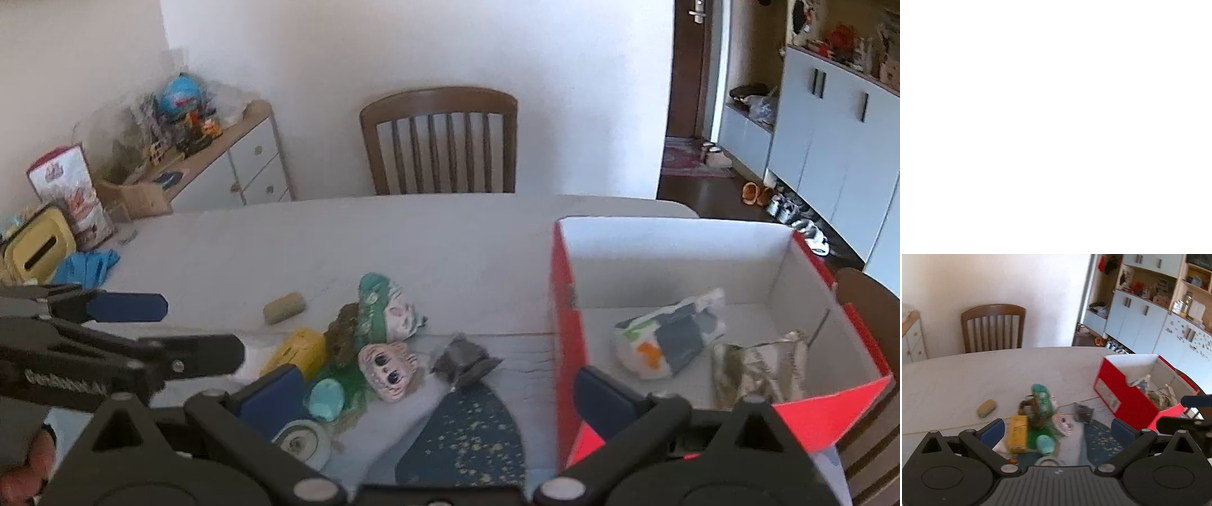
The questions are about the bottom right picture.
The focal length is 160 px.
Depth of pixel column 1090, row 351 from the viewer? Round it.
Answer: Approx. 0.64m.
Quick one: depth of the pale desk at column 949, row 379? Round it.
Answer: Approx. 0.40m.
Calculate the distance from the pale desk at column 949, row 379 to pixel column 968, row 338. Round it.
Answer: Approx. 0.69m.
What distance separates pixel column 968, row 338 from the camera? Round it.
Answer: Approx. 0.97m.
